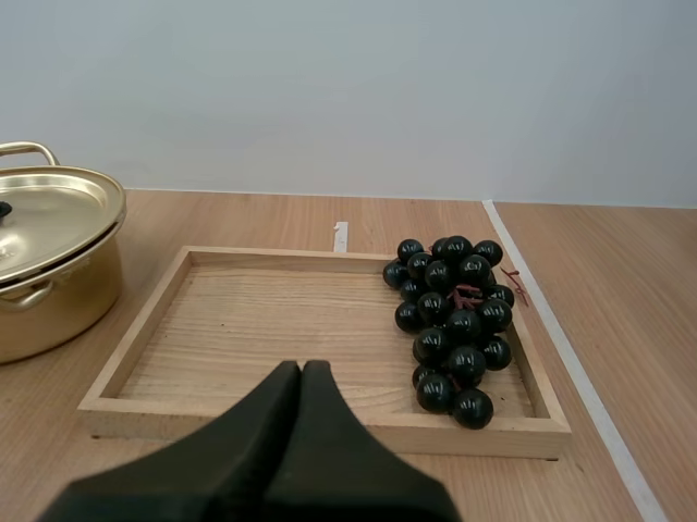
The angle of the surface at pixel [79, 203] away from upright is 81°.
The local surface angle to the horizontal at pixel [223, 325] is 0°.
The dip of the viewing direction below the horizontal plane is 35°.
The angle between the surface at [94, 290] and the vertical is 11°.
